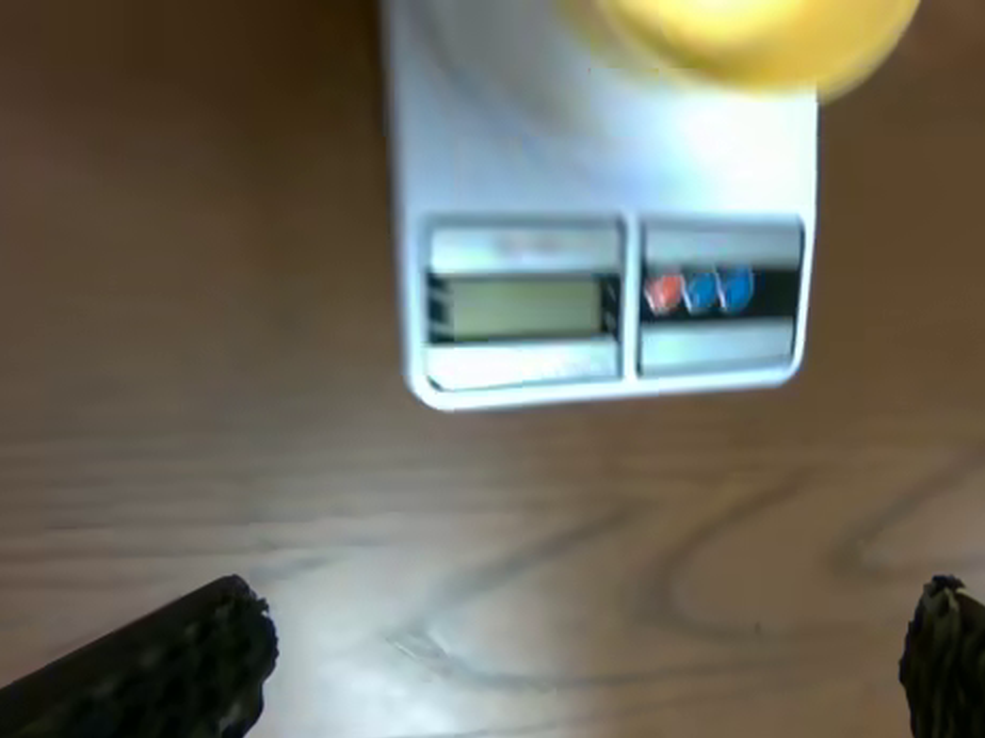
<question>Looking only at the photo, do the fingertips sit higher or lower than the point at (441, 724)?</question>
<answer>Higher.</answer>
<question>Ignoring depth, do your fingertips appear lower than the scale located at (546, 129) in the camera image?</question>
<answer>Yes.</answer>
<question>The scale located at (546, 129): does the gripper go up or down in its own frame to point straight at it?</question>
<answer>Up.</answer>
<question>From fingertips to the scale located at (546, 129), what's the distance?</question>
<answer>17.3cm.</answer>
